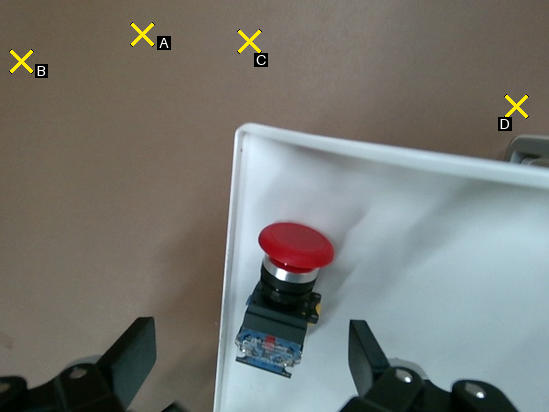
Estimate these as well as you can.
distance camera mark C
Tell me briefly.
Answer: Estimated at 298 millimeters.
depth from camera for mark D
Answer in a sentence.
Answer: That's 278 millimeters.
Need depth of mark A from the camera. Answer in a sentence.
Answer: The depth is 312 millimeters.
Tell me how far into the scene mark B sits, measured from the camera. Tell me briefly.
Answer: Approximately 340 millimeters.
